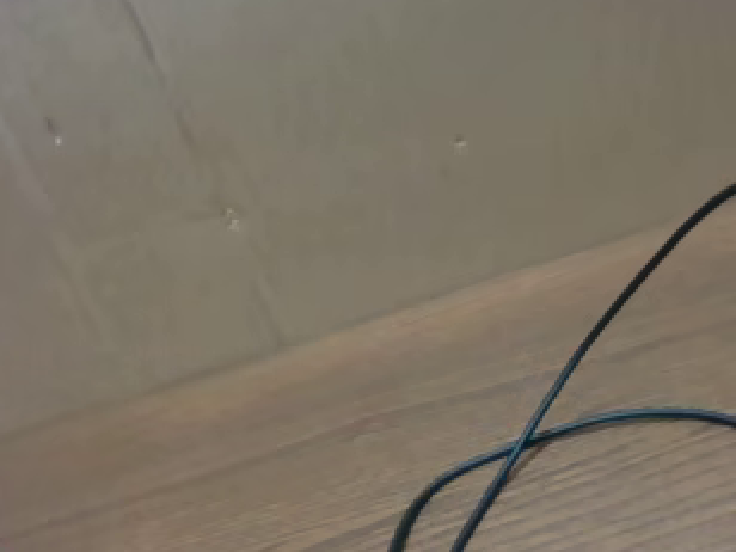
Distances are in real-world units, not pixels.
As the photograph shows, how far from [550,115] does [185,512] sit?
37.8 cm

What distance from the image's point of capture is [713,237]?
543 millimetres

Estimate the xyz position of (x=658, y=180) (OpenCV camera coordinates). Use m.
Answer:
(0.225, -0.074, 0.587)

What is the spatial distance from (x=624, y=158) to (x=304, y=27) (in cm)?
25.8

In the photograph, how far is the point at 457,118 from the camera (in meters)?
0.585

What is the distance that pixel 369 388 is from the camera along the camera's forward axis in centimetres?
54.0

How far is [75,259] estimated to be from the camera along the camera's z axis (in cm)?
65.4

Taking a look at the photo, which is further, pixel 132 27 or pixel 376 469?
pixel 132 27

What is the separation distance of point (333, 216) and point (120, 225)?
0.565ft

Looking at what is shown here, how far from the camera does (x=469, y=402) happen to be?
18.57 inches

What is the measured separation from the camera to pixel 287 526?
0.432 m

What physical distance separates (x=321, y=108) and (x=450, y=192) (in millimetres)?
117

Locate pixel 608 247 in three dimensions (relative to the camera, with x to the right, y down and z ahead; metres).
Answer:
(0.187, -0.022, 0.591)

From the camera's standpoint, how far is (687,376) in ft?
1.354

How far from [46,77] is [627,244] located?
0.455 m

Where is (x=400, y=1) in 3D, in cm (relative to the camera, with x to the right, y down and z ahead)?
(2.5, -19.5, 56.1)

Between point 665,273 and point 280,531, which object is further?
point 665,273

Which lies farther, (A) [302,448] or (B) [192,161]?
(B) [192,161]

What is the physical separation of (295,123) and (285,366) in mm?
189

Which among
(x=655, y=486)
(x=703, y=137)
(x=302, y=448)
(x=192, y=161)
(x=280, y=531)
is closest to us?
(x=655, y=486)

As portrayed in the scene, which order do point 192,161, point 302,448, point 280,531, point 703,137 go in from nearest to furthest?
point 280,531 < point 302,448 < point 703,137 < point 192,161

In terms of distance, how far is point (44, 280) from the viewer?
664mm

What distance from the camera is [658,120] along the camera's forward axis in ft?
1.877
